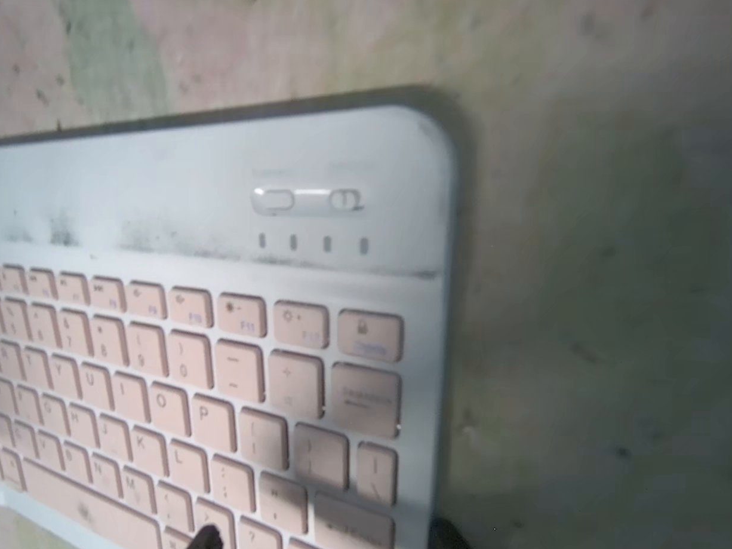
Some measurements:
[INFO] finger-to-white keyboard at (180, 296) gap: 66 mm.
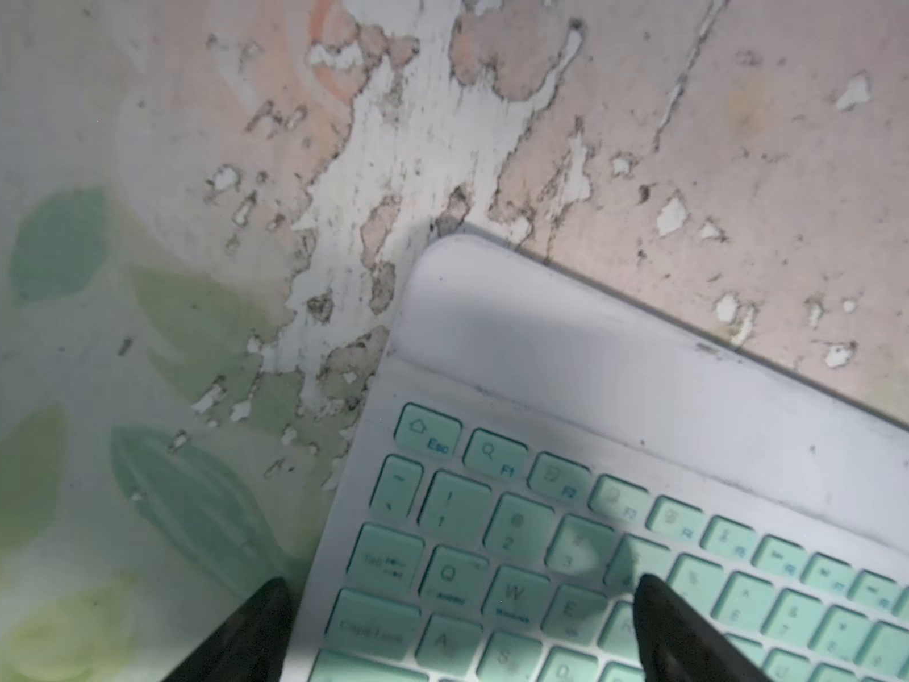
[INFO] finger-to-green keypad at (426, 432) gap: 37 mm.
